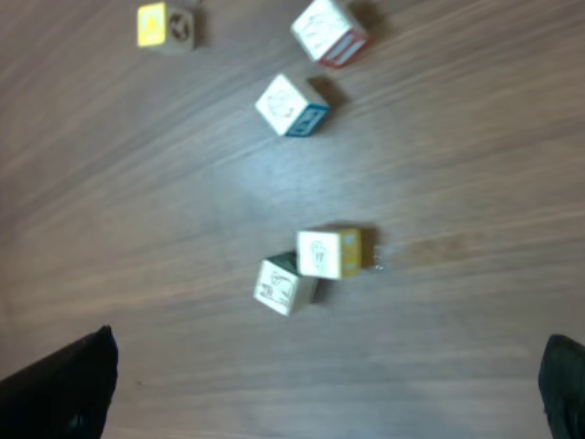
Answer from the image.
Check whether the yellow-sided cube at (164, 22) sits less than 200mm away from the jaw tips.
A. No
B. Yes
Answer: A
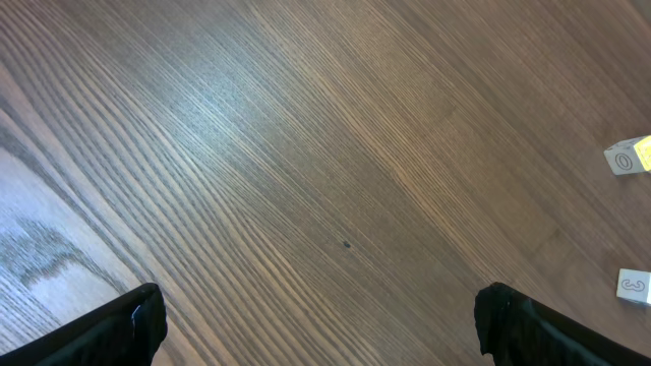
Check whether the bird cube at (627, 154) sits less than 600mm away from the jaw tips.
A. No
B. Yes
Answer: B
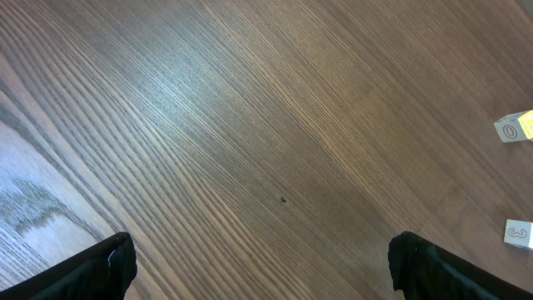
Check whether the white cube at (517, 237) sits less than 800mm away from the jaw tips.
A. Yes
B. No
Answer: A
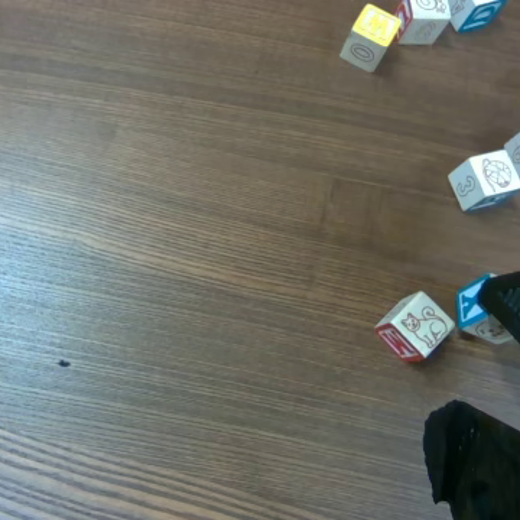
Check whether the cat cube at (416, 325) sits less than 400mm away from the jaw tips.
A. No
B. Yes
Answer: B
